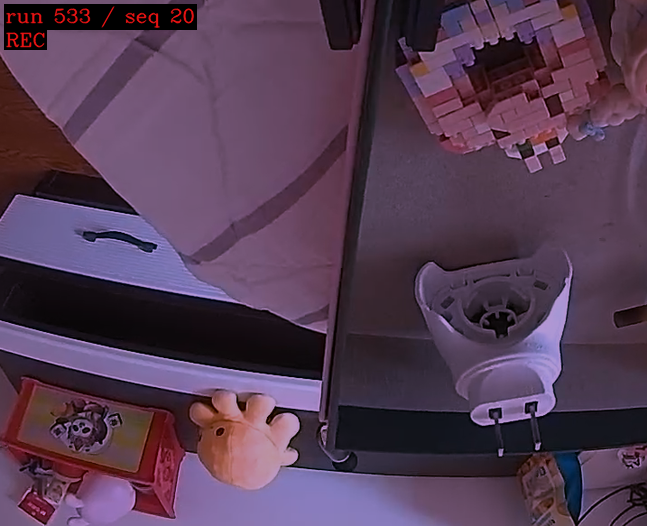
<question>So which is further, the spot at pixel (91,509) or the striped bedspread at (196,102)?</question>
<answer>It's the spot at pixel (91,509).</answer>
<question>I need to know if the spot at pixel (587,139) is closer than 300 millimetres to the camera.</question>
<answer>yes</answer>
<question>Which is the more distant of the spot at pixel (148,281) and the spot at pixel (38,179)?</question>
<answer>the spot at pixel (38,179)</answer>
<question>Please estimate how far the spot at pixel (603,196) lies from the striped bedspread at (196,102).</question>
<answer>About 140 millimetres.</answer>
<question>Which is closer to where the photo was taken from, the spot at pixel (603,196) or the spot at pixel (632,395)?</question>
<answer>Pretty sure it's the spot at pixel (603,196).</answer>
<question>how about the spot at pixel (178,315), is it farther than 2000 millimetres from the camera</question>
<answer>no</answer>
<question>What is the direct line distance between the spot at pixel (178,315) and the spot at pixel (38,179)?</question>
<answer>It comes to 516 millimetres.</answer>
